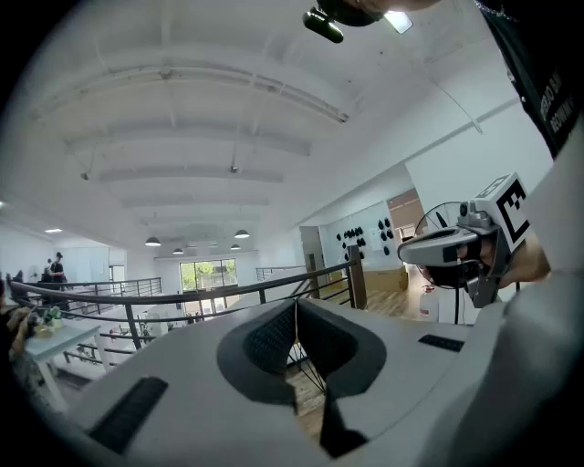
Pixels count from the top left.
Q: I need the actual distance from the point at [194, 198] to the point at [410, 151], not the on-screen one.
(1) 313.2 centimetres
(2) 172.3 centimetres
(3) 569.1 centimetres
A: 3
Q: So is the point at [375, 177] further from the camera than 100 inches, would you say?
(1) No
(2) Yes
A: 1
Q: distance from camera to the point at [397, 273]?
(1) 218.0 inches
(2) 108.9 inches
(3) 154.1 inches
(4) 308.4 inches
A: 2
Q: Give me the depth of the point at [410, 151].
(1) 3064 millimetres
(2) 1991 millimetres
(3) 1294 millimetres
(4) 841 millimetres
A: 3
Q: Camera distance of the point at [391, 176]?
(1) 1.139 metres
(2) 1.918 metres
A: 2
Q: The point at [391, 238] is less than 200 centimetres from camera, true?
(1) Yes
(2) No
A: 2
